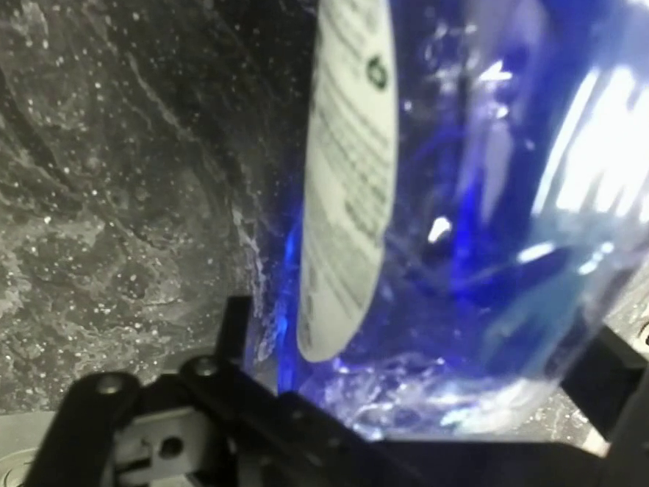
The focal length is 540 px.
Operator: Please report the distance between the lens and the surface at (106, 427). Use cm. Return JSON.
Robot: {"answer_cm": 9.3}
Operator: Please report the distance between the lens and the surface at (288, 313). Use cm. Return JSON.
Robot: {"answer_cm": 22.2}
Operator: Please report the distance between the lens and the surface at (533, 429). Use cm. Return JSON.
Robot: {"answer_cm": 28.7}
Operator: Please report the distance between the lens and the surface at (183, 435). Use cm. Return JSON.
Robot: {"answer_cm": 11.3}
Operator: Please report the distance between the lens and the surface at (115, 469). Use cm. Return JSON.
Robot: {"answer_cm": 8.9}
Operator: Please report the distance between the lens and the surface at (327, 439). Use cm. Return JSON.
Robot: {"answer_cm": 8.7}
